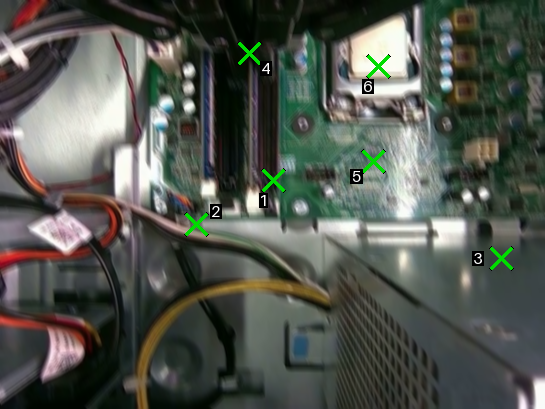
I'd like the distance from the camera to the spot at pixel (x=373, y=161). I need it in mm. 175
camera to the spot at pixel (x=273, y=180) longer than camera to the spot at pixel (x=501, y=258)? Yes.
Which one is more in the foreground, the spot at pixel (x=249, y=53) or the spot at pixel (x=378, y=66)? spot at pixel (x=249, y=53)
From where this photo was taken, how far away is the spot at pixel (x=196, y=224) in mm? 178
